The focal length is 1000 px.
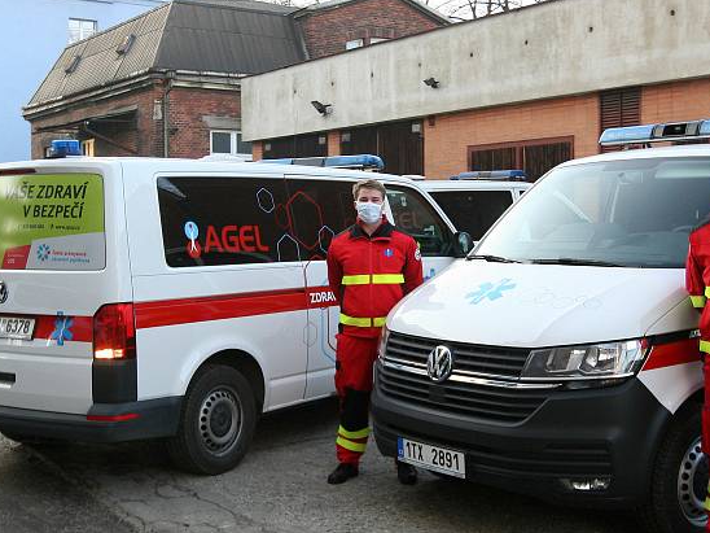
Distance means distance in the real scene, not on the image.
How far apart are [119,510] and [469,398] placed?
224 cm

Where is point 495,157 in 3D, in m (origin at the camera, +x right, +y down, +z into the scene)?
(2.47, -1.91, 17.54)

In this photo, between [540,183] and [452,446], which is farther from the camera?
[540,183]

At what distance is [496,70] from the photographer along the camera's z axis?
1723 cm

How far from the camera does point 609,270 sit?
504 centimetres

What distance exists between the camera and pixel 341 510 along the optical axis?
5612 millimetres

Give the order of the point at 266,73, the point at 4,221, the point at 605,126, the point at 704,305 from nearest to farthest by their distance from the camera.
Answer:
the point at 704,305, the point at 4,221, the point at 605,126, the point at 266,73

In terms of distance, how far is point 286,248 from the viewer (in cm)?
691

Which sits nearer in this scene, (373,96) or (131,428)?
(131,428)

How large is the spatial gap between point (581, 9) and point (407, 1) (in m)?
16.6

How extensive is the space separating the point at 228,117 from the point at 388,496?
23.3 m

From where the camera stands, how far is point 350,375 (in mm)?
6125

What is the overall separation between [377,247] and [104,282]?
5.31 ft

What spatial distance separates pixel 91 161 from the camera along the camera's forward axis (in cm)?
597

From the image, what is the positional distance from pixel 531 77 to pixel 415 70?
3.41 meters

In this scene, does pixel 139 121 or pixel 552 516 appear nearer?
pixel 552 516

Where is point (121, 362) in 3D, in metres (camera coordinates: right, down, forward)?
(-1.32, 0.54, 5.75)

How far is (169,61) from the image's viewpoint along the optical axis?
2746 centimetres

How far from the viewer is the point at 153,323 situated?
590 cm

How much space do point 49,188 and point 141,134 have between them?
22.8 m

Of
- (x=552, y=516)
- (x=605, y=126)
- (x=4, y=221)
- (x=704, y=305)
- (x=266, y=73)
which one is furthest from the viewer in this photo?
(x=266, y=73)

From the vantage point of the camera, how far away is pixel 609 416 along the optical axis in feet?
14.6

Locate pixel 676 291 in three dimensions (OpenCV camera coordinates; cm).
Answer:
(154, 12, 473)
